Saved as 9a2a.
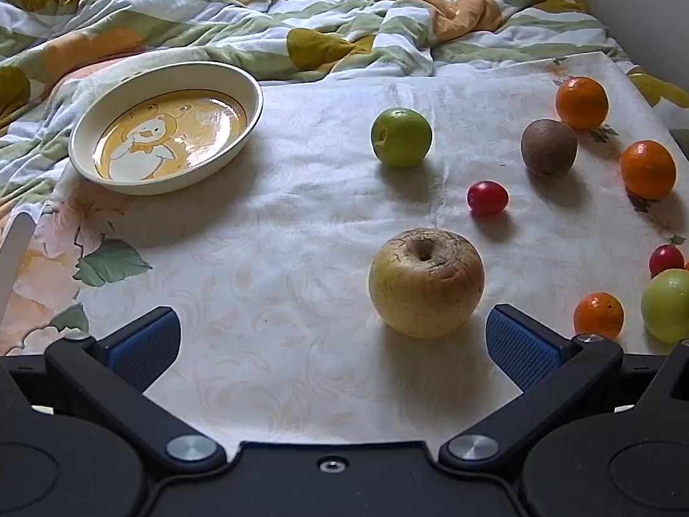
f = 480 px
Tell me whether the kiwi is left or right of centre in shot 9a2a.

Right

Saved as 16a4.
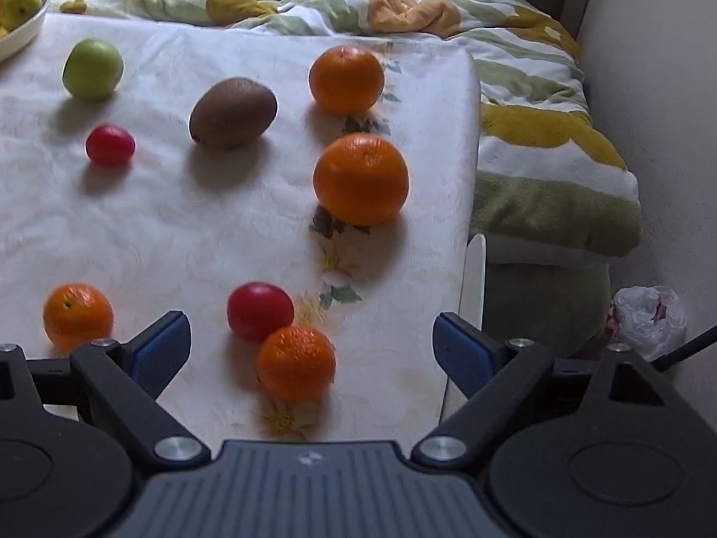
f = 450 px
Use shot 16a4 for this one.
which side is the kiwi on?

Left

